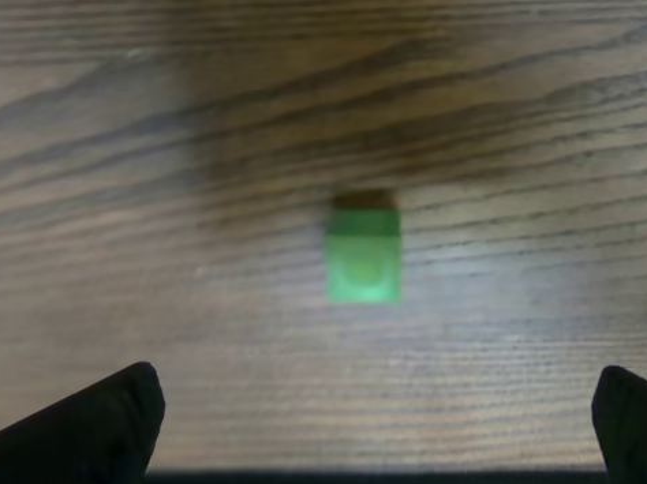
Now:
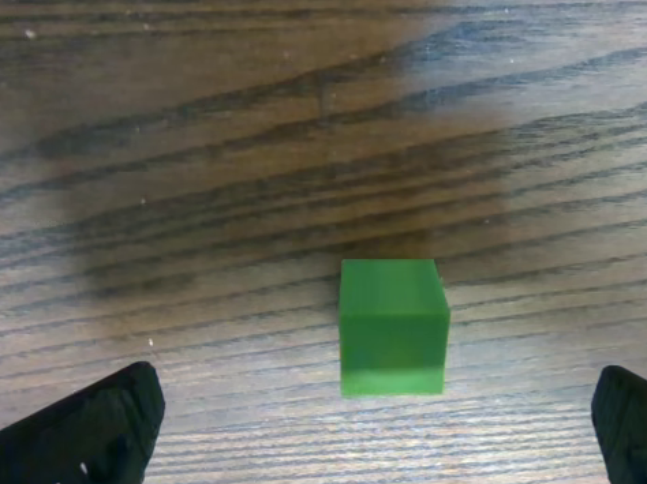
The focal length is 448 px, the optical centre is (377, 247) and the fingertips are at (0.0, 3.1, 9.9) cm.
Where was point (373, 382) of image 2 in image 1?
[349, 291]
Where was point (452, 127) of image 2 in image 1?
[408, 113]
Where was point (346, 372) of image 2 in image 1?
[330, 283]
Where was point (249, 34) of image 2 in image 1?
[267, 51]
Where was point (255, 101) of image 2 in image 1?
[274, 95]
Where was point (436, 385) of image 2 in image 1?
[396, 297]
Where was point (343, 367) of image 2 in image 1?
[328, 280]
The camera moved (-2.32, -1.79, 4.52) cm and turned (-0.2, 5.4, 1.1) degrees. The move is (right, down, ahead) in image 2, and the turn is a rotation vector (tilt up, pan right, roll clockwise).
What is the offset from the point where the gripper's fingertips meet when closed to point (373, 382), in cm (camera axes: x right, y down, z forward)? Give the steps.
In image 1: (349, 291)
Lens distortion: small
With the camera's turn undone = (349, 291) rotated by (0.2, -5.4, -1.1) degrees = (307, 291)
Parallax in y = 291 - 382 = -91 px
Pixels from centre = 291 - 247 = 44 px
Depth = (focal length · move down - pixels from centre · move ahead) / parallax = (448 · (-1.79) - 44 · 4.52) / (-91) = (-801.92 - 198.88) / (-91) = -1000.8 / (-91) = 11.0 cm
Right of the camera = (x - centre x) · depth / focal length = (373 - 377) · 11.0 / 448 = -0.1 cm
Down from the camera = (y - centre y) · depth / focal length = (382 - 247) · 11.0 / 448 = 3.3 cm
Offset = (right, down, depth) - fingertips = (-0.1, 3.3, 11.0) - (0.0, 3.1, 9.9) = (-0.1, 0.2, 1.1) cm
Would closing now pinch that exact spot? maybe
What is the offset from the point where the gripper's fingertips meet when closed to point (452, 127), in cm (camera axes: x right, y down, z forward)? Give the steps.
In image 1: (408, 113)
Lens distortion: small
With the camera's turn undone = (408, 113) rotated by (0.2, -5.4, -1.1) degrees = (363, 111)
Parallax in x = 363 - 452 = -89 px
Pixels from centre = 363 - 377 = -14 px
Depth = (focal length · move right - pixels from centre · move ahead) / parallax = (448 · (-2.32) - (-14) · 4.52) / (-89) = (-1039.36 - (-63.28)) / (-89) = -976.08 / (-89) = 11.0 cm
Right of the camera = (x - centre x) · depth / focal length = (452 - 377) · 11.0 / 448 = 1.8 cm
Down from the camera = (y - centre y) · depth / focal length = (127 - 247) · 11.0 / 448 = -2.9 cm
Offset = (right, down, depth) - fingertips = (1.8, -2.9, 11.0) - (0.0, 3.1, 9.9) = (1.8, -6.0, 1.1) cm
Would closing now pinch that exact spot? no
